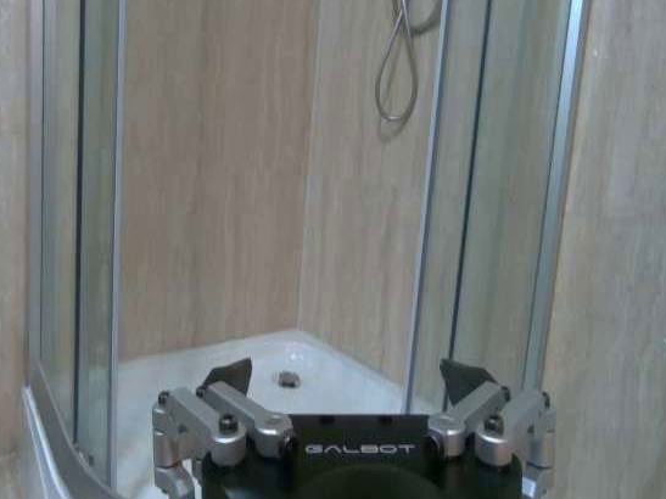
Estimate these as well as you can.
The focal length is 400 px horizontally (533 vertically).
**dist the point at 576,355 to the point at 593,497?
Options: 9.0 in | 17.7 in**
9.0 in

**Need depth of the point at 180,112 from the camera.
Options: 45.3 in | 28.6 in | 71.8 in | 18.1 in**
45.3 in

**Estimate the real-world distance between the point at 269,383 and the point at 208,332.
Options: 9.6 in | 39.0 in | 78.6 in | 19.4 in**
9.6 in

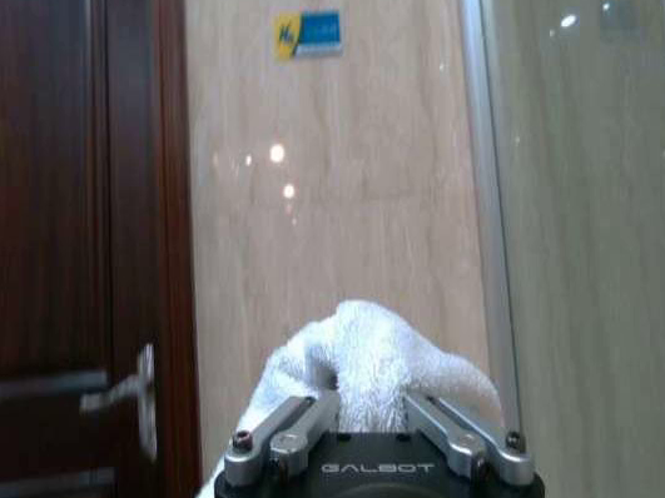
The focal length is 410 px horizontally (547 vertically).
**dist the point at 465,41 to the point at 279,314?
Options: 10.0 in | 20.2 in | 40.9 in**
20.2 in

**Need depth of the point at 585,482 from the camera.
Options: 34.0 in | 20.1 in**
20.1 in

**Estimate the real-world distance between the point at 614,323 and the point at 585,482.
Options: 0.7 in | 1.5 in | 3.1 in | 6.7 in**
6.7 in

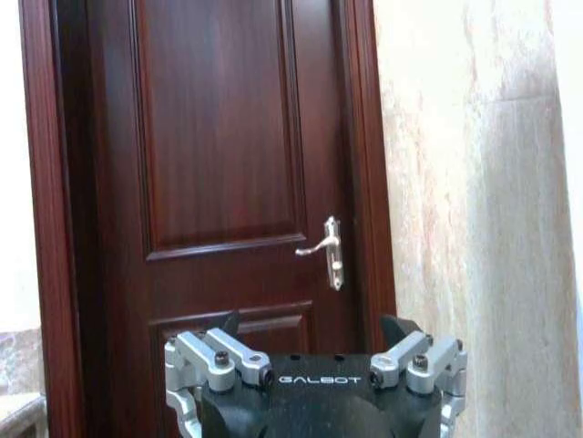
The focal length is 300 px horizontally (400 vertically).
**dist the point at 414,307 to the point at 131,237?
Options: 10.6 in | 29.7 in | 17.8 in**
29.7 in

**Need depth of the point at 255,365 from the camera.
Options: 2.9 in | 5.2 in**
5.2 in

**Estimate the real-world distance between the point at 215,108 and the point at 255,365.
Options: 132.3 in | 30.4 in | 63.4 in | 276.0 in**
30.4 in

